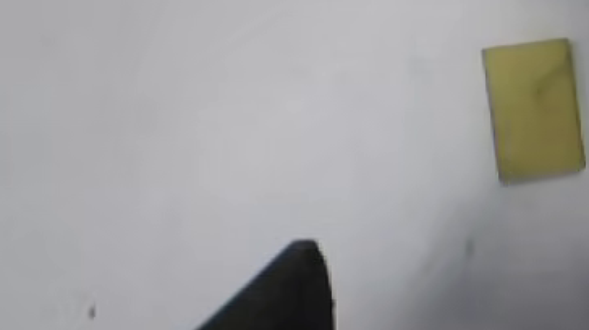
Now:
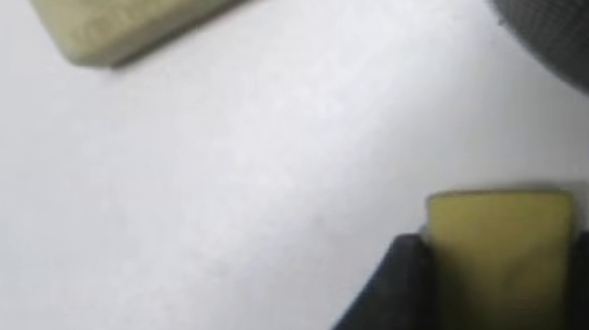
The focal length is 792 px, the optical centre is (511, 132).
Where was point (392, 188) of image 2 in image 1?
[465, 43]
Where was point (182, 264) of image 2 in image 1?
[336, 86]
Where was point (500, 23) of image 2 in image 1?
out of view
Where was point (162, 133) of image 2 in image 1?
[326, 4]
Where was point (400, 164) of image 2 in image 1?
[470, 28]
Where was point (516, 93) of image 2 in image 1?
out of view
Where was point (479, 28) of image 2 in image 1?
out of view
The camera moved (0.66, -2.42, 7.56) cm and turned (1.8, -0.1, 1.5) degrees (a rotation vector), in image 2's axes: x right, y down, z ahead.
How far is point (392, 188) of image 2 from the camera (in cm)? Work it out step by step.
Match in image 1: (465, 43)
Lens distortion: small
Corrected for the turn = (465, 43) rotated by (-1.8, 0.1, -1.5) degrees = (465, 69)
Shift in y = 69 - 188 = -119 px
Pixels from centre = 69 - 132 = -63 px
Depth = (focal length * move down - pixels from centre * move ahead) / shift = (792 * (-2.42) - (-63) * 7.56) / (-119) = (-1916.64 - (-476.28)) / (-119) = -1440.36 / (-119) = 12.1 cm
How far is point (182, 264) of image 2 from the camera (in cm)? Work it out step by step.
Match in image 1: (336, 86)
Lens distortion: small
Corrected for the turn = (336, 86) rotated by (-1.8, 0.1, -1.5) degrees = (337, 116)
Shift in x = 337 - 182 = 155 px
Pixels from centre = 337 - 511 = -174 px
Depth = (focal length * move right - pixels from centre * move ahead) / shift = (792 * 0.66 - (-174) * 7.56) / 155 = (522.72 - (-1315.44)) / 155 = 1838.16 / 155 = 11.9 cm
